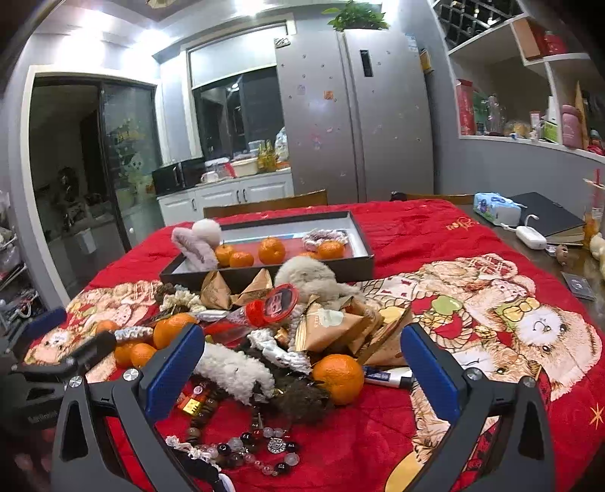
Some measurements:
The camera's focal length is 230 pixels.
Q1. What is the depth value of the surface at (175, 285)?
A) 12.2 inches
B) 5.7 inches
C) 55.8 inches
D) 26.0 inches
A1. A) 12.2 inches

Q2. Checking: how far is the surface at (175, 285) from the surface at (278, 452)?
A) 5.3 inches
B) 7.6 inches
C) 10.8 inches
A2. C) 10.8 inches

Q3. I'd like the distance from the camera to the surface at (345, 307).
A) 13.7 inches
B) 7.7 inches
A3. B) 7.7 inches

Q4. Which of the two, the surface at (270, 421) or the surface at (230, 115), is further from the camera?
A) the surface at (230, 115)
B) the surface at (270, 421)
A4. A) the surface at (230, 115)

Q5. So how far away from us is the surface at (278, 452) in this picture?
A) 9.5 inches
B) 4.6 inches
A5. B) 4.6 inches

Q6. Which is closer to where the photo was taken from, the surface at (140, 389) or the surface at (323, 385)?
A) the surface at (323, 385)
B) the surface at (140, 389)
A6. B) the surface at (140, 389)

